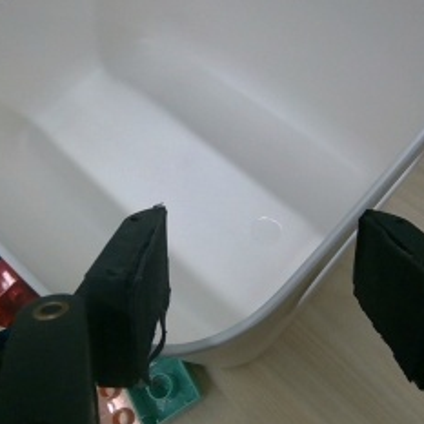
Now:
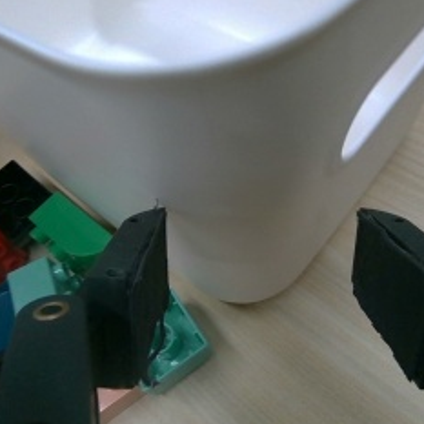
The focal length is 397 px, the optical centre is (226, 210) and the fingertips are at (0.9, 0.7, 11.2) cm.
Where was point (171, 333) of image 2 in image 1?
[170, 380]
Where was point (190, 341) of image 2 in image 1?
[185, 389]
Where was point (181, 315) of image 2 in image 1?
[178, 364]
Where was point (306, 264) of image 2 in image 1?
[288, 321]
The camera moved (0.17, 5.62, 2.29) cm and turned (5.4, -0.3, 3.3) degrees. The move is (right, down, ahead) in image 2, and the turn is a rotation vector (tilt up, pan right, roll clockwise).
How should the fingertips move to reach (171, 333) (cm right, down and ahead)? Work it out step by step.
Match in image 1: (170, 380)
Lens distortion: small
Without the rotation = (170, 380) rotated by (-5.4, 0.3, -3.3) degrees = (181, 429)
Parallax in y = 429 - 333 = 96 px
Pixels from centre = 429 - 210 = 219 px
Depth = (focal length × move down - pixels from centre × move ahead) / parallax = (397 × 5.62 - 219 × 2.29) / 96 = (2231.14 - 501.51) / 96 = 1729.63 / 96 = 18.0 cm
Right of the camera = (x - centre x) × depth / focal length = (171 - 226) × 18.0 / 397 = -2.5 cm
Down from the camera = (y - centre y) × depth / focal length = (333 - 210) × 18.0 / 397 = 5.6 cm
Offset = (right, down, depth) - fingertips = (-2.5, 5.6, 18.0) - (0.9, 0.7, 11.2) = (-3.4, 4.9, 6.8) cm
Would the fingertips close on that exact spot? no
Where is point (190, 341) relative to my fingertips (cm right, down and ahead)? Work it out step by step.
Match in image 1: (185, 389)
Lens distortion: small
Without the rotation = (185, 389) rotated by (-5.4, 0.3, -3.3) degrees = (197, 438)
Parallax in y = 438 - 341 = 97 px
Pixels from centre = 438 - 210 = 228 px
Depth = (focal length × move down - pixels from centre × move ahead) / parallax = (397 × 5.62 - 228 × 2.29) / 97 = (2231.14 - 522.12) / 97 = 1709.02 / 97 = 17.6 cm
Right of the camera = (x - centre x) × depth / focal length = (190 - 226) × 17.6 / 397 = -1.6 cm
Down from the camera = (y - centre y) × depth / focal length = (341 - 210) × 17.6 / 397 = 5.8 cm
Offset = (right, down, depth) - fingertips = (-1.6, 5.8, 17.6) - (0.9, 0.7, 11.2) = (-2.5, 5.1, 6.4) cm
Would the fingertips close on that exact spot? no
